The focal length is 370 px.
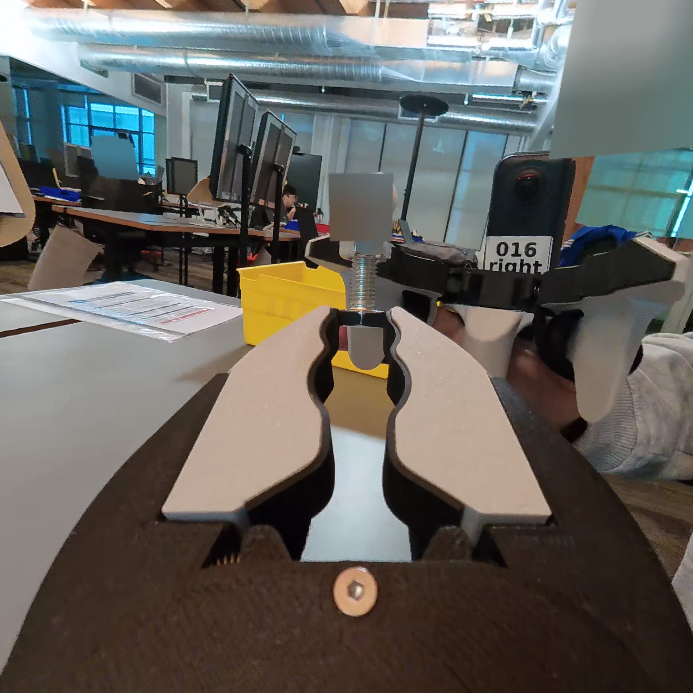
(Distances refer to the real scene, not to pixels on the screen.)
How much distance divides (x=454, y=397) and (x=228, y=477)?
0.172 feet

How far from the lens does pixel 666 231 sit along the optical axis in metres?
4.766

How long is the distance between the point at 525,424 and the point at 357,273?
2.92 inches

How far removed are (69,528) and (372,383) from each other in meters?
0.313

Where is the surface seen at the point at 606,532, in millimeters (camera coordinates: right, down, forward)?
(43, 31, 59)

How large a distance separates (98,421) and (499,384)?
0.328 metres

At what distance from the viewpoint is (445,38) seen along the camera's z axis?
3712mm

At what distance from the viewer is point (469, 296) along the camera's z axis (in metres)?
0.196

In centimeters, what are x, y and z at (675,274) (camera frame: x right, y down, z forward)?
(8.2, -1.8, 8.6)

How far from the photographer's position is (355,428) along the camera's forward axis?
35.3cm

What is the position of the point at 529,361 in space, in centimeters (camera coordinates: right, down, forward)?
(10.1, 0.8, 19.7)

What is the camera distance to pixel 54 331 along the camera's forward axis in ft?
1.562

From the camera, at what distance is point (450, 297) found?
20.4 cm

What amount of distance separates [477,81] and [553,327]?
5494 millimetres

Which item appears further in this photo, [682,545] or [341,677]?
[682,545]

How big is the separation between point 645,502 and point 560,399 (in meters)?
1.815

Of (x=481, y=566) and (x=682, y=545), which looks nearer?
(x=481, y=566)

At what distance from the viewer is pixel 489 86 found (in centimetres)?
435.4

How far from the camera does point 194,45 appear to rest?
4867 mm

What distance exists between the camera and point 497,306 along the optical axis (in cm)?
18.8
